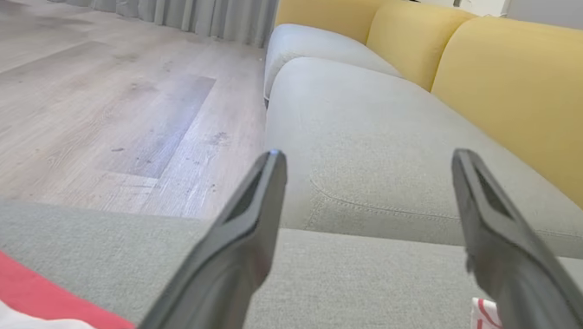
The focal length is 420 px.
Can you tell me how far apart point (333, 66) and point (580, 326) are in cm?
138.0

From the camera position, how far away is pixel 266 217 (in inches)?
3.44

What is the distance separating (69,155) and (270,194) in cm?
129.4

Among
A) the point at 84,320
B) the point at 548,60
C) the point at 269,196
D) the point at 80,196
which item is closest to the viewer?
the point at 269,196

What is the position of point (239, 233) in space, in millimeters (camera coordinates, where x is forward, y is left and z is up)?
(79, 9, -12)

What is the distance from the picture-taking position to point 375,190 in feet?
1.986

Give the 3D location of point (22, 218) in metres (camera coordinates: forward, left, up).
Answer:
(0.372, 0.209, -0.041)

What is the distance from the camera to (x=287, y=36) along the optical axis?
2.103 m

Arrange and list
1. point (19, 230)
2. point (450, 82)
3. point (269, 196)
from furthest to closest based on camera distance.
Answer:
point (450, 82)
point (19, 230)
point (269, 196)

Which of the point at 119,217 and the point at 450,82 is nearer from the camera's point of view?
the point at 119,217

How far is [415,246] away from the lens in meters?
0.432

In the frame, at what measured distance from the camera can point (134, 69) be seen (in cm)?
213.2

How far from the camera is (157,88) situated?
1.955m

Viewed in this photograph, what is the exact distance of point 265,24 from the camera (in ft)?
11.420

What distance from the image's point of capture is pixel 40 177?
1.124 m

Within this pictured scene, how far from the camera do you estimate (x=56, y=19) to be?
2.769 metres

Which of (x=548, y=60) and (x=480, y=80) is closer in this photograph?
(x=548, y=60)

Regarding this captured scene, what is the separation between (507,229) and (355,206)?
20.37 inches

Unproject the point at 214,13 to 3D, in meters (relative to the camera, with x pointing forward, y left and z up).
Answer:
(3.438, 0.607, 1.205)

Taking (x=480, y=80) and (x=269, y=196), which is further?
(x=480, y=80)

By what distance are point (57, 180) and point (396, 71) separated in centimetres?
130.8

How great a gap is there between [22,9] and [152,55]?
101.4cm

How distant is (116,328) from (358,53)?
186.2 cm
